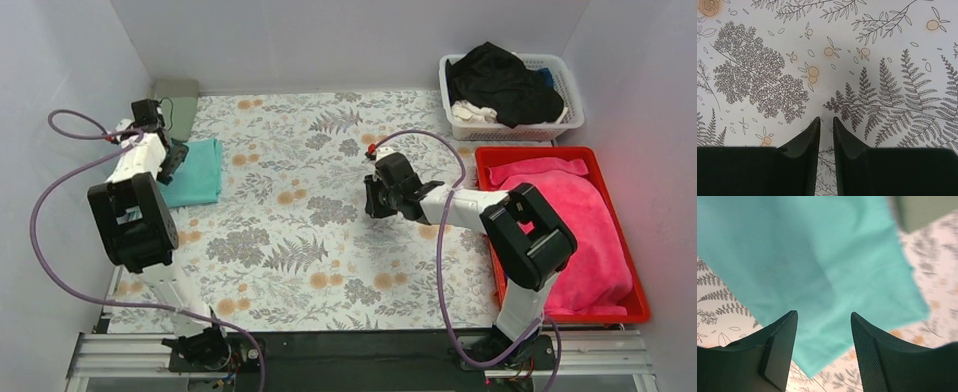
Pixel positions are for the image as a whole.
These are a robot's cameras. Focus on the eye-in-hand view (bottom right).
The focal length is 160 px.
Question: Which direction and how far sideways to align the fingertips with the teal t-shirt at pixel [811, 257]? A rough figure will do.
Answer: Left: 14 mm.

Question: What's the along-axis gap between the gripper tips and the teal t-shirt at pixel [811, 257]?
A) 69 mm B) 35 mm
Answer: A

